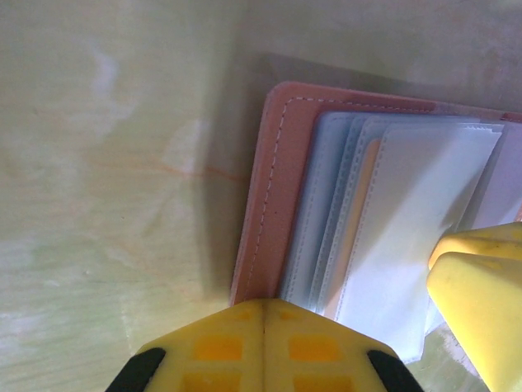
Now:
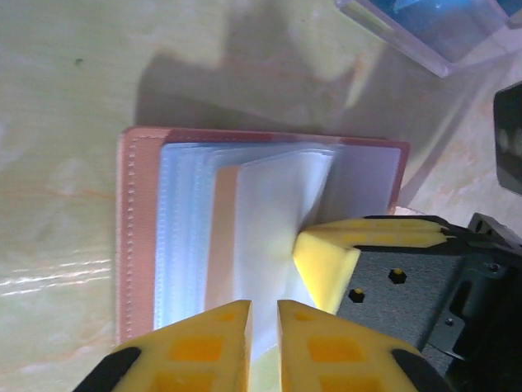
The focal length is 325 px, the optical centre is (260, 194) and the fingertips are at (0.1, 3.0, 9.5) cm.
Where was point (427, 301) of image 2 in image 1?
out of view
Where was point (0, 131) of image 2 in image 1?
[111, 71]
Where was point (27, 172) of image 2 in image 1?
[140, 136]
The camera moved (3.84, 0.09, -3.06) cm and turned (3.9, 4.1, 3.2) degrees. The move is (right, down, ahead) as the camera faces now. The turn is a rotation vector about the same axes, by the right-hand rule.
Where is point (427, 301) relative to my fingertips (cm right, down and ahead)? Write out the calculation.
Match in image 1: out of view, so can't triangulate
Depth ~ 11.6 cm
Right of the camera = (x - centre x) * depth / focal length = (427 - 260) * 11.6 / 325 = 6.0 cm
Down from the camera = (y - centre y) * depth / focal length = (301 - 194) * 11.6 / 325 = 3.8 cm
From the fingertips = (right, down, depth) - fingertips = (6.0, 3.8, 11.6) - (0.1, 3.0, 9.5) = (5.9, 0.8, 2.1) cm
If I closed now, would that point be between the fingertips? no
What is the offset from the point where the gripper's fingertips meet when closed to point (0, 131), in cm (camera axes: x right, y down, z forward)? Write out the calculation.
Match in image 1: (111, 71)
Lens distortion: small
With the camera's turn undone = (111, 71) rotated by (-3.9, -4.1, -3.2) degrees = (79, 101)
Shift in x = 79 - 0 = 79 px
Pixels from centre = 79 - 260 = -181 px
Depth = (focal length * move right - pixels from centre * move ahead) / shift = (325 * 3.84 - (-181) * (-3.06)) / 79 = (1248 - 553.86) / 79 = 694.14 / 79 = 8.8 cm
Right of the camera = (x - centre x) * depth / focal length = (0 - 260) * 8.8 / 325 = -7.0 cm
Down from the camera = (y - centre y) * depth / focal length = (131 - 194) * 8.8 / 325 = -1.7 cm
From the fingertips = (right, down, depth) - fingertips = (-7.0, -1.7, 8.8) - (0.1, 3.0, 9.5) = (-7.1, -4.7, -0.7) cm
If I closed now, would that point be between the fingertips? no
